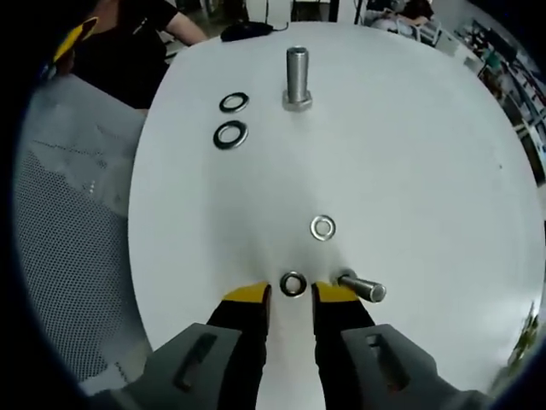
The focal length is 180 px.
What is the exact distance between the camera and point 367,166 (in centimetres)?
14.8

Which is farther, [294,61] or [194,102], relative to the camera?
[194,102]

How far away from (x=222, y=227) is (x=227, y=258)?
0.083 ft

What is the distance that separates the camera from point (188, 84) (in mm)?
207

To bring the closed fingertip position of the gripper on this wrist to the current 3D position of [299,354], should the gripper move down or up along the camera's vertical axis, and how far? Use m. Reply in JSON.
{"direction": "down", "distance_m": 0.065}

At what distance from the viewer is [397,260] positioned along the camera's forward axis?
123 millimetres

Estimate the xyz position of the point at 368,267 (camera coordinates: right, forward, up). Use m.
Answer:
(0.068, 0.124, -0.049)

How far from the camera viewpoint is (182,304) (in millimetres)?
123

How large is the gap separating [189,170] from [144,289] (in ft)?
0.44

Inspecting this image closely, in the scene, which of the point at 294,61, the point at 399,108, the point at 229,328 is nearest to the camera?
the point at 229,328

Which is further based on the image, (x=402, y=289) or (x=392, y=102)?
(x=392, y=102)

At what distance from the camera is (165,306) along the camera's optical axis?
0.402 feet

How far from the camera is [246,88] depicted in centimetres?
18.7

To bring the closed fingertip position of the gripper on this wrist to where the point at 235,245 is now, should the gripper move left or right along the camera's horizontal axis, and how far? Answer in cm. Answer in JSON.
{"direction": "left", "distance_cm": 4.8}

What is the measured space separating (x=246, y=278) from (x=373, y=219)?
11.1cm

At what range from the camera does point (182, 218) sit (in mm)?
145

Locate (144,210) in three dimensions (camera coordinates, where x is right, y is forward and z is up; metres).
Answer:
(-0.146, 0.151, -0.005)

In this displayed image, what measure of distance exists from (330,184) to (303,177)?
0.02 meters

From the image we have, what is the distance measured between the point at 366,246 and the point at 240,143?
5.63 inches

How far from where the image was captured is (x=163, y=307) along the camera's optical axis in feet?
0.40

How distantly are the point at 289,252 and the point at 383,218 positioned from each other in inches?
3.26

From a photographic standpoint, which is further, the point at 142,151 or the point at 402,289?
the point at 142,151

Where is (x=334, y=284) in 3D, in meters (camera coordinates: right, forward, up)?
(0.039, 0.121, -0.059)

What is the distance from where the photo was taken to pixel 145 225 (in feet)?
0.48

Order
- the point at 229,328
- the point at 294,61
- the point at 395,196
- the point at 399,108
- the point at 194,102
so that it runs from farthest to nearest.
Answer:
the point at 194,102 → the point at 399,108 → the point at 395,196 → the point at 294,61 → the point at 229,328

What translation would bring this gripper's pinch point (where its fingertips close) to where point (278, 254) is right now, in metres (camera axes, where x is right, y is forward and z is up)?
(-0.014, 0.004, 0.018)

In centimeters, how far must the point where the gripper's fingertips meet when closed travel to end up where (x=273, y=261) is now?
2.2
